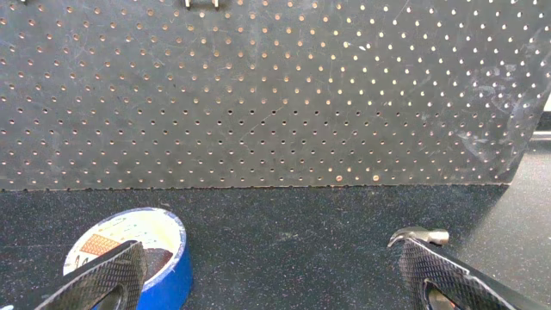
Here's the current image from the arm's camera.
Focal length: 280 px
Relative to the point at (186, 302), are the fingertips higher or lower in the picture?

higher

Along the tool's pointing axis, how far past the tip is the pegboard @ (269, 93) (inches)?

9.6in

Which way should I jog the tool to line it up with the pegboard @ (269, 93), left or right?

left

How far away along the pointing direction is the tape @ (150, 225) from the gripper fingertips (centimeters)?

12.6cm

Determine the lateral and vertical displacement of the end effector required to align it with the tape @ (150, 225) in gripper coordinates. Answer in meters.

0.118m left; 0.106m down

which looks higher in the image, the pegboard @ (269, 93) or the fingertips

the pegboard @ (269, 93)

